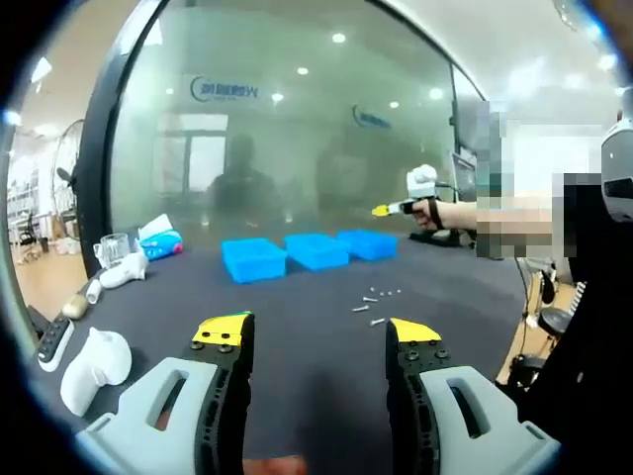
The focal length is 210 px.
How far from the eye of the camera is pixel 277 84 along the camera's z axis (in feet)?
2.00

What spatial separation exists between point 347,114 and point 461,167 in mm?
580

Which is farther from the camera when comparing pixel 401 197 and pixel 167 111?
pixel 401 197

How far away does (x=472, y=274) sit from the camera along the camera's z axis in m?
0.44

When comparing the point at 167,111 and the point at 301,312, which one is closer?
the point at 301,312

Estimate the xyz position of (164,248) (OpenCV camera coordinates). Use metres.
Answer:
(-0.431, 0.051, 0.451)

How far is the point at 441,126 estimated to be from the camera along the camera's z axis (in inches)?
43.89

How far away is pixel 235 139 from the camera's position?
59.2 cm

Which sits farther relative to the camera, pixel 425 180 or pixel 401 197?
pixel 401 197

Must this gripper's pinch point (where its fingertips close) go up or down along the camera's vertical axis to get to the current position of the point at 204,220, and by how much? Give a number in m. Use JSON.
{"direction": "up", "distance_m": 0.082}

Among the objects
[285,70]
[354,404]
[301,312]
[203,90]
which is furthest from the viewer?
[285,70]

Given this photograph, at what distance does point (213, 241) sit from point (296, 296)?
42.1 cm

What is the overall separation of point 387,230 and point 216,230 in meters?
0.76

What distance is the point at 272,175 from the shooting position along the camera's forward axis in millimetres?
680

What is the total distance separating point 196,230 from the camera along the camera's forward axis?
1.929 ft

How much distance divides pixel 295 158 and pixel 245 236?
318mm

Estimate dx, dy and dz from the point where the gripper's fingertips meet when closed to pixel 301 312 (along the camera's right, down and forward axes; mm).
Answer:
(-31, 76, 180)

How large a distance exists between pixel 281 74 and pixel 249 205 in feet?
1.64

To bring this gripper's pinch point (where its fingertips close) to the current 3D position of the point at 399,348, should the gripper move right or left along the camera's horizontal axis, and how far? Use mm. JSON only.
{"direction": "right", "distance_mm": 34}

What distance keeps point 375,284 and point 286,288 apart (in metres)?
0.18

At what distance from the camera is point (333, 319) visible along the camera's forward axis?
11.38 inches

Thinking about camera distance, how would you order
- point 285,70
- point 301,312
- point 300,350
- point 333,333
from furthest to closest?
point 285,70 > point 301,312 > point 333,333 > point 300,350

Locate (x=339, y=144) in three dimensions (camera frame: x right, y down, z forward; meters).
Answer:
(0.066, -0.336, 0.783)

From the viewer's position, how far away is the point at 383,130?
0.88m

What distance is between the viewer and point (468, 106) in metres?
0.64

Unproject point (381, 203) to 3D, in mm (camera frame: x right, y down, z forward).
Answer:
(271, -124, 947)

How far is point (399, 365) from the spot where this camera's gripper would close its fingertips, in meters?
0.07
